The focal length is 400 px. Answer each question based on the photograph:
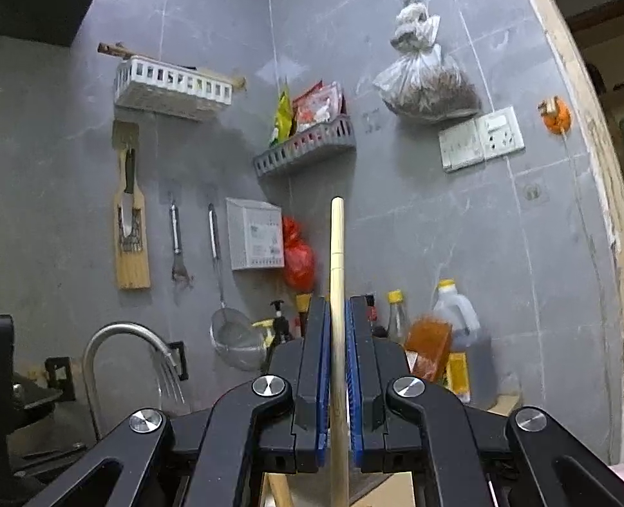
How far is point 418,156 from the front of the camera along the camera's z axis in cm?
79.6

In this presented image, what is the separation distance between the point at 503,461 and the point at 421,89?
28.63 inches

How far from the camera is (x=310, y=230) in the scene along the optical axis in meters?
1.021

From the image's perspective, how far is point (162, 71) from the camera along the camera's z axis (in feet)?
2.292

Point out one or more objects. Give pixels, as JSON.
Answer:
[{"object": "pale wooden chopstick", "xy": [338, 264]}]

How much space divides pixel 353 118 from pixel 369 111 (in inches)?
1.96

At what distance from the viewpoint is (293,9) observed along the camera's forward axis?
1057 millimetres

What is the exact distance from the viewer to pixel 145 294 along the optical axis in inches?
29.34

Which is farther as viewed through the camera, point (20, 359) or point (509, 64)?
point (509, 64)

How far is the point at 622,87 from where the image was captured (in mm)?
1330

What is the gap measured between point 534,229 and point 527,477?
0.690 meters

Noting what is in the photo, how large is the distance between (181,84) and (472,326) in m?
0.733

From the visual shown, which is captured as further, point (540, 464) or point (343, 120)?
point (343, 120)

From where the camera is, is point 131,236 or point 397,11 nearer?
point 131,236

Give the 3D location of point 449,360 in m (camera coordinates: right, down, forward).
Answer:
(0.238, 0.194, 0.656)

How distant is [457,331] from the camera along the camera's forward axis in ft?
2.173

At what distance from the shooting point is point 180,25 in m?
0.880

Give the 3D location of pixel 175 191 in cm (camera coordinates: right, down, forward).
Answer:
(-30.0, -13.1, 82.6)
